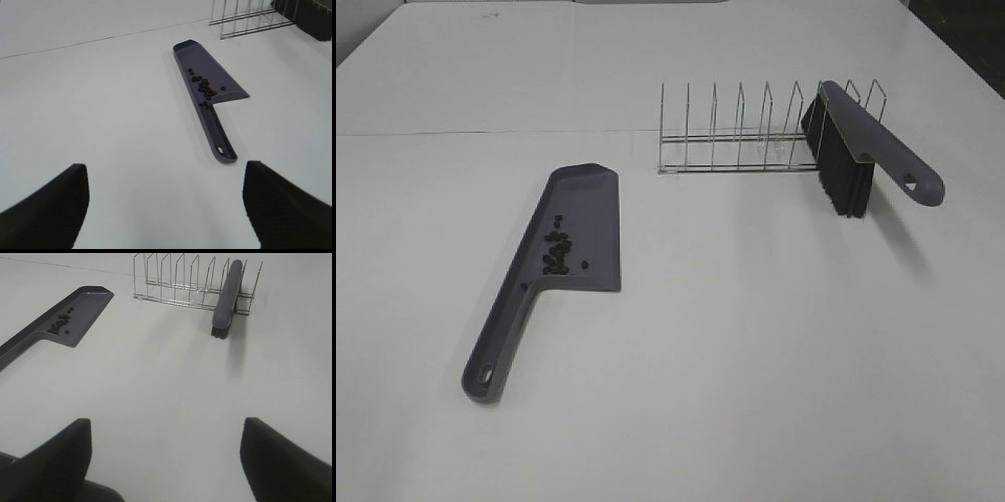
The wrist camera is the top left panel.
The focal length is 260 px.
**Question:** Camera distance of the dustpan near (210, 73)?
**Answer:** Approximately 566 millimetres.

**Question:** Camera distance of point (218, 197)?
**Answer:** Approximately 374 millimetres.

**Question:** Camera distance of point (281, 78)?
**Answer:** Approximately 543 millimetres.

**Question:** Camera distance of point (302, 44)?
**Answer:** Approximately 621 millimetres.

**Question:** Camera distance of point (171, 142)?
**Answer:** Approximately 446 millimetres.

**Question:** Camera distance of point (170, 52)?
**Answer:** Approximately 626 millimetres.

